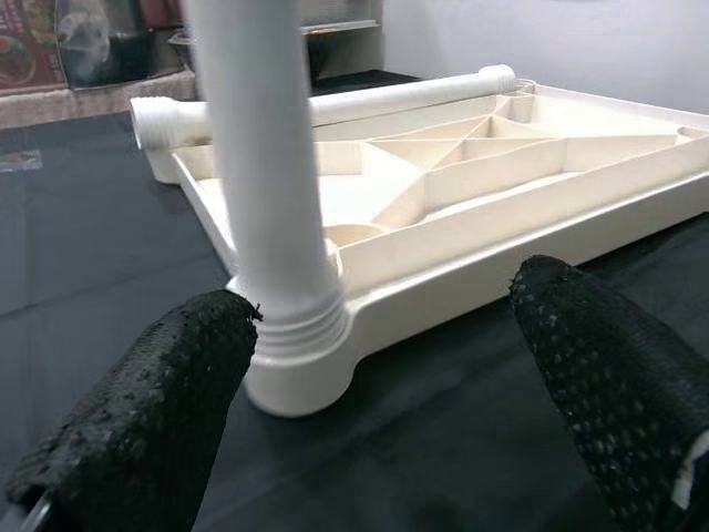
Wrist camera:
Which of these is closer to the viewer: the surface at 13,220 or the surface at 61,37?
Answer: the surface at 13,220
Measure the surface at 565,289 to the surface at 10,377, straight line.
Answer: about 272 mm
Order the surface at 565,289 and the surface at 343,444 by distance to the camera: which is closest?
Answer: the surface at 565,289
What distance is the surface at 428,437 from the camera at?
Answer: about 193 mm
Would you say the surface at 10,377 sits under 100 mm away from the camera? Answer yes or no.
Answer: no
